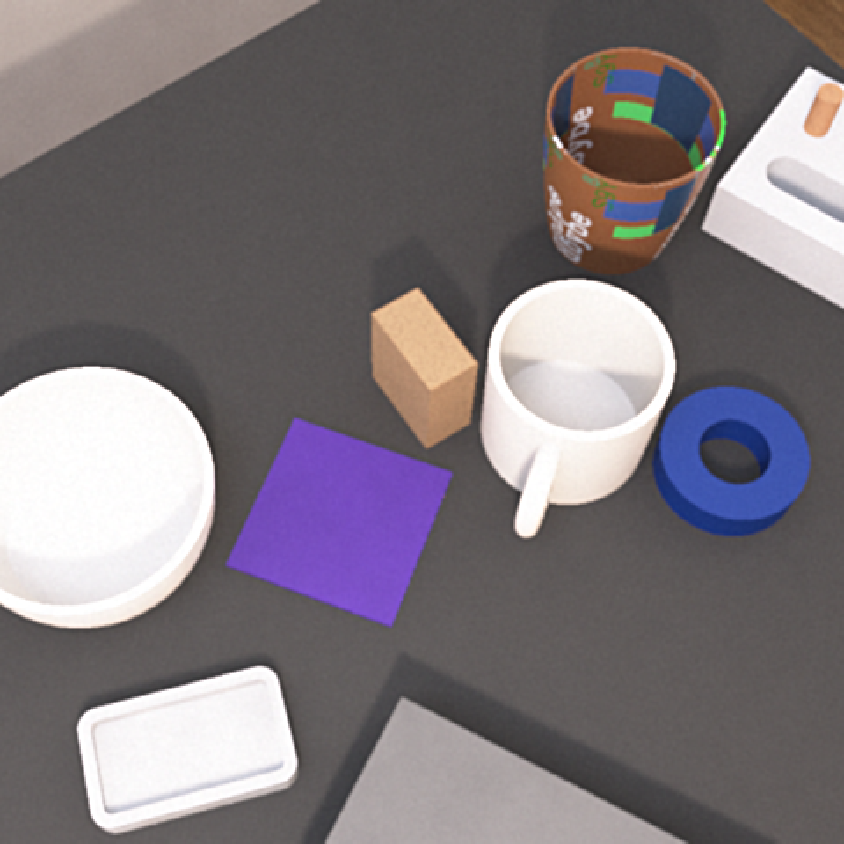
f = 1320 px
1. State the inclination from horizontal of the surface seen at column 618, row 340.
About 89°
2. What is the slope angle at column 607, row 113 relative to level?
About 83°
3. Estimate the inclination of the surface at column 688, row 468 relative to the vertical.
About 90°
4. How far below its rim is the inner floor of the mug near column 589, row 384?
About 6 centimetres
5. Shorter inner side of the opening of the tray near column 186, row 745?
About 4 centimetres
